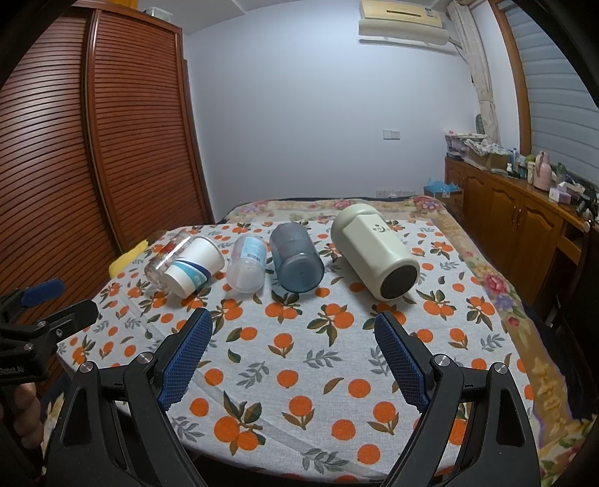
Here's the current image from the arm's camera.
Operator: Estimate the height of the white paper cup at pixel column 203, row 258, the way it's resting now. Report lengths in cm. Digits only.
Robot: 6.0
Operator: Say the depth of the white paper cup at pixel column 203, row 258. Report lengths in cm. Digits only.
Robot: 32.7
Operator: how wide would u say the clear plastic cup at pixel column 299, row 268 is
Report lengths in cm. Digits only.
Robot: 5.9
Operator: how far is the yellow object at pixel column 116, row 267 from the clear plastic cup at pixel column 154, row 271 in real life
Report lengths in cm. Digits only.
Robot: 42.3
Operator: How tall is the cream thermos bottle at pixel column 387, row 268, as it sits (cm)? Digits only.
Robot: 8.4
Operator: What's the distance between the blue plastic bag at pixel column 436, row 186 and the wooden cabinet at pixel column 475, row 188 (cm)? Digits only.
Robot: 39.0
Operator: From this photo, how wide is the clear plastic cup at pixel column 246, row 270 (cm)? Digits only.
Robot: 5.1
